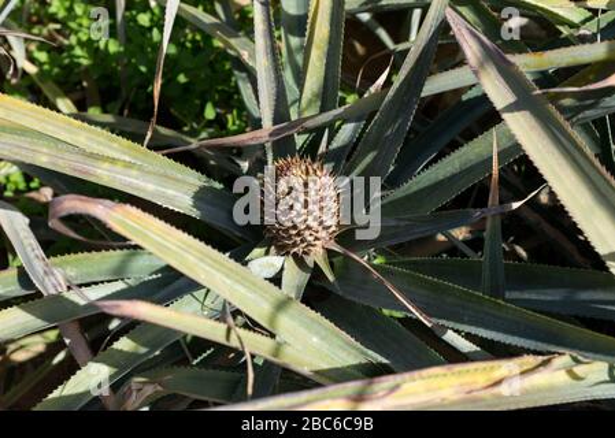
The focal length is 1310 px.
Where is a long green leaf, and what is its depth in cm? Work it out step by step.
Position in the image: (228, 281)
Opposite edges: (66, 196), (373, 366)
Size in the image = √((373 − 66)² + (366 − 196)²) = 351 px
True size ≈ 35.0 cm
Distance from the camera = focal length × true size / size in the image = 1310 × 35.0 / 351 = 130.6 cm
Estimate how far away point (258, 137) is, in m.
1.447
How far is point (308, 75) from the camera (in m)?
1.532
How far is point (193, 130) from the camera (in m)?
1.946
